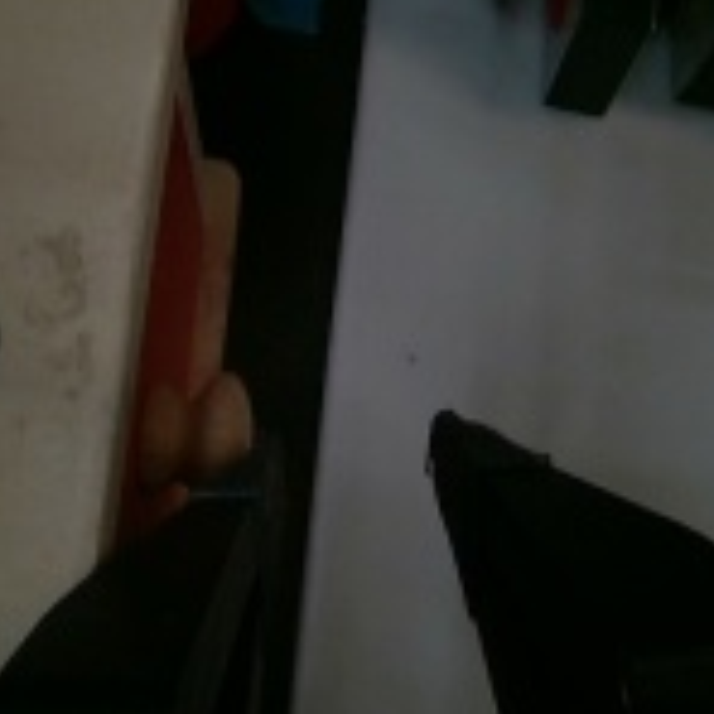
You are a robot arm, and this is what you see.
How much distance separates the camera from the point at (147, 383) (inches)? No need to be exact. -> Around 6 in.
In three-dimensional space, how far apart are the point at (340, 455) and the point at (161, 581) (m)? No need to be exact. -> About 0.13 m, straight-line.
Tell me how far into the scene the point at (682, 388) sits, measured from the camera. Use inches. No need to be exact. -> Maybe 9 in.
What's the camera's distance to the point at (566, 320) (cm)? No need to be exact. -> Roughly 23 cm from the viewpoint.
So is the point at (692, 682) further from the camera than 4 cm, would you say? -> Yes
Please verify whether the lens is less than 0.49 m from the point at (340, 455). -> Yes
